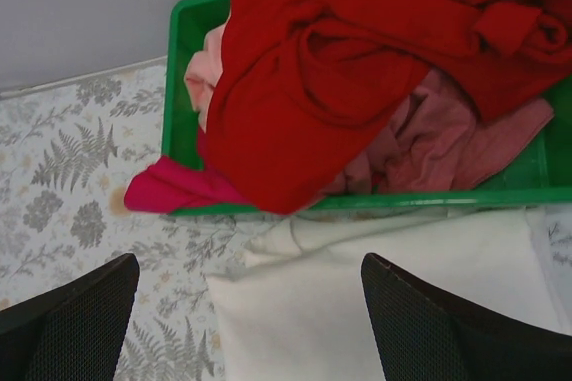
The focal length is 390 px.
Where does the red cloth seen at [328, 47] sit, left or right, with respect to the gripper?
right
40 centimetres forward along the gripper axis — would that still leave it short of the red cloth seen at [328, 47]? Answer yes or no.
No
